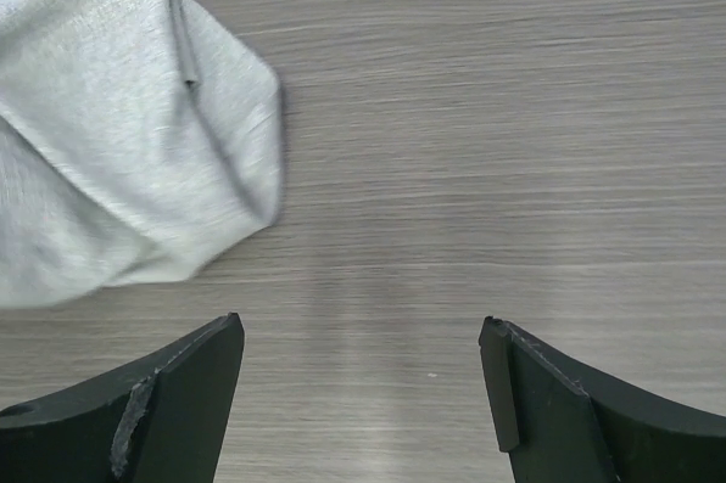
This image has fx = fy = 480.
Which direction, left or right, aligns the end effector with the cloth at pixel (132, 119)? Left
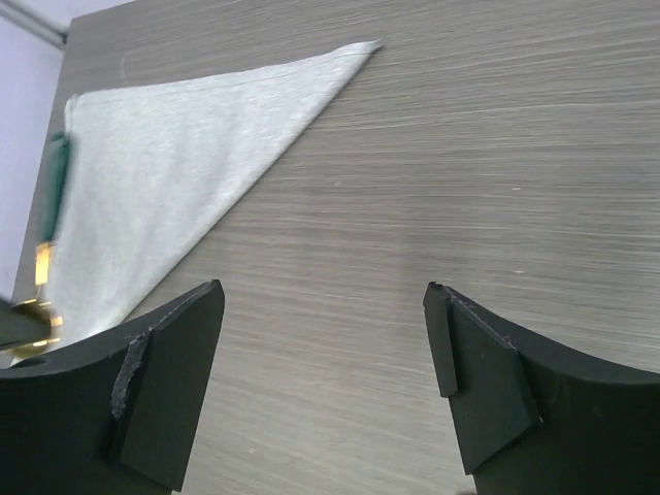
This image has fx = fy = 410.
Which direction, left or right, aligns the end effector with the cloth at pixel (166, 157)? Left
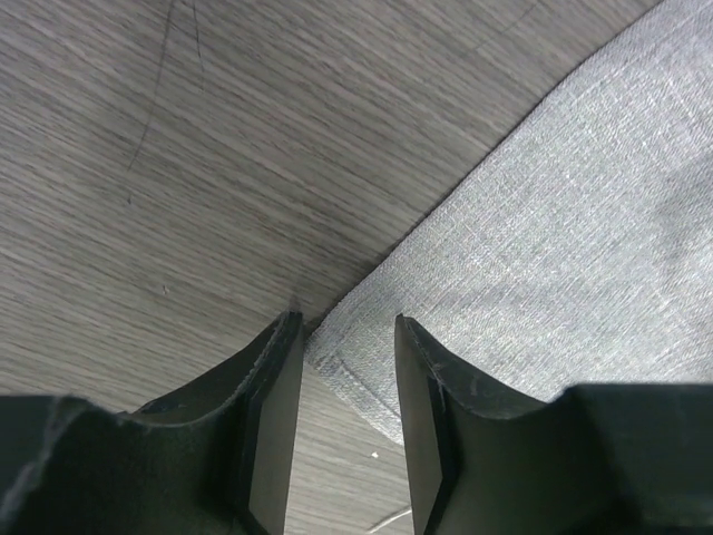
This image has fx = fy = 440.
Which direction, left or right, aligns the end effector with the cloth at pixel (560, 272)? Right
